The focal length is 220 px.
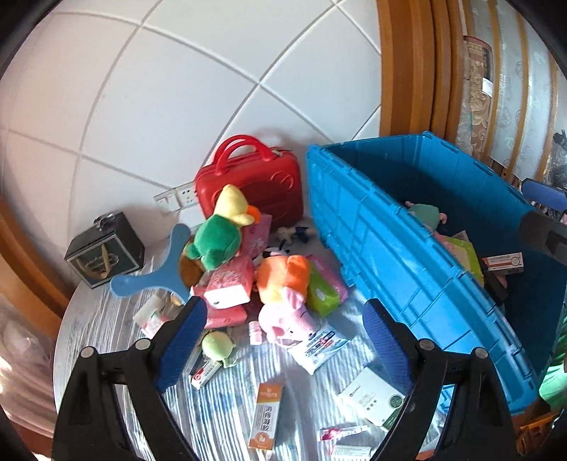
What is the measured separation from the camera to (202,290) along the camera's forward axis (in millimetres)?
435

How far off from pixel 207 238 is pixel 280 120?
0.457m

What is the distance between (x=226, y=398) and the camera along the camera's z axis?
366 millimetres

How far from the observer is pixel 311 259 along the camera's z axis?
0.555 m

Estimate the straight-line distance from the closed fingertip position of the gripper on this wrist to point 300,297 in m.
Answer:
0.311

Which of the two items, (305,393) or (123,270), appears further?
(123,270)

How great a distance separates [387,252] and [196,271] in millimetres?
442

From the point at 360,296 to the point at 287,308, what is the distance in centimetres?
19.7

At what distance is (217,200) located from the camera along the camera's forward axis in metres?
0.515

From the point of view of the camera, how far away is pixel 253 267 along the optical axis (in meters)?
0.491

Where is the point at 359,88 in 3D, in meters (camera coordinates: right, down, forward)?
(0.265, -0.529, 0.597)

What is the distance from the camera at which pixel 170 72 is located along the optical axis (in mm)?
423

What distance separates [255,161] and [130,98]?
1.427 ft

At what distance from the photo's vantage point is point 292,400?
1.164 ft

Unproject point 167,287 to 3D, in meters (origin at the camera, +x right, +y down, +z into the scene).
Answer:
(-0.281, 0.115, 0.464)

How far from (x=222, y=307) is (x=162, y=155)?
1.610 ft

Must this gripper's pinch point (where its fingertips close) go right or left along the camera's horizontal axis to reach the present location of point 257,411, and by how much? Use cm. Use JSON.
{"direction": "left", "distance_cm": 5.1}

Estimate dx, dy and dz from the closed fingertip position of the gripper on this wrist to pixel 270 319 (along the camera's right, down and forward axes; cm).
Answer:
(-2.8, 13.3, 30.3)

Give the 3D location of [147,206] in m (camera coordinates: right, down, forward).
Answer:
(-0.462, -0.109, 0.629)

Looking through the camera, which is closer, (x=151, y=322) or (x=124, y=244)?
(x=151, y=322)

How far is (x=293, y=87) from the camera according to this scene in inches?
22.08

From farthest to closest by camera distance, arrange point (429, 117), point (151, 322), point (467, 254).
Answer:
1. point (429, 117)
2. point (151, 322)
3. point (467, 254)

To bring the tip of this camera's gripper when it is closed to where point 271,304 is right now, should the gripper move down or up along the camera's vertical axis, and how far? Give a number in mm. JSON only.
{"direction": "down", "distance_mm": 101}

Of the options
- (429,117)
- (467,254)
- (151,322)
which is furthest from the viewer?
(429,117)

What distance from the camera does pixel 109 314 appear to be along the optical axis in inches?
20.67

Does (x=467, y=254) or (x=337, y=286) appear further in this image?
(x=337, y=286)

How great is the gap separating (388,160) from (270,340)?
0.565m
